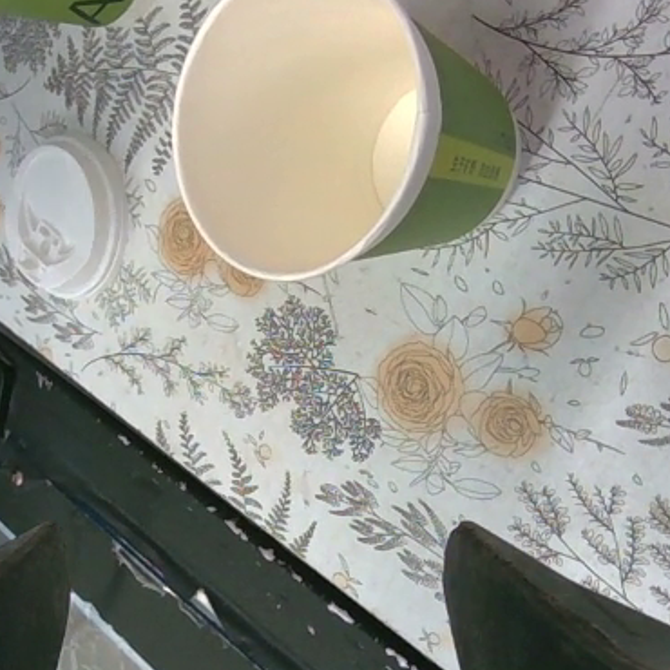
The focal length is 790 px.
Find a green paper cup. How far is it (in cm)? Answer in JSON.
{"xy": [344, 131], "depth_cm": 29.3}
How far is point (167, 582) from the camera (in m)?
0.453
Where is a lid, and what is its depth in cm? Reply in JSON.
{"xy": [67, 225], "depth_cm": 43.3}
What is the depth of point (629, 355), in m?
0.281
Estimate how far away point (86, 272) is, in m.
0.435
